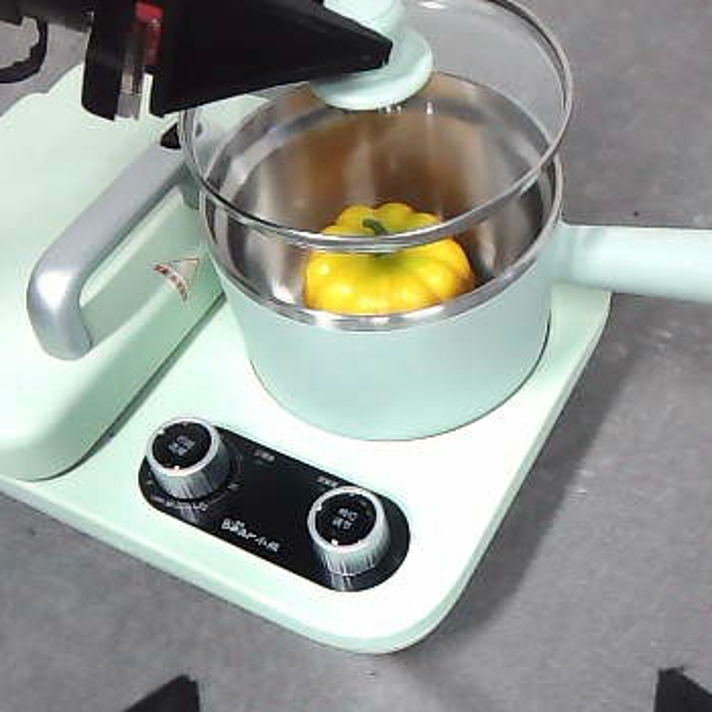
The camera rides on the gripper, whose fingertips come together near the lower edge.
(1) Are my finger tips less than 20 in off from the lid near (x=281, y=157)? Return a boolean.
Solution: true
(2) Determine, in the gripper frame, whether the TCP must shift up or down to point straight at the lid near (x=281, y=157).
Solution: up
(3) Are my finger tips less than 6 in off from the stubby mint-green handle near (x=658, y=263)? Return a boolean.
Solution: false
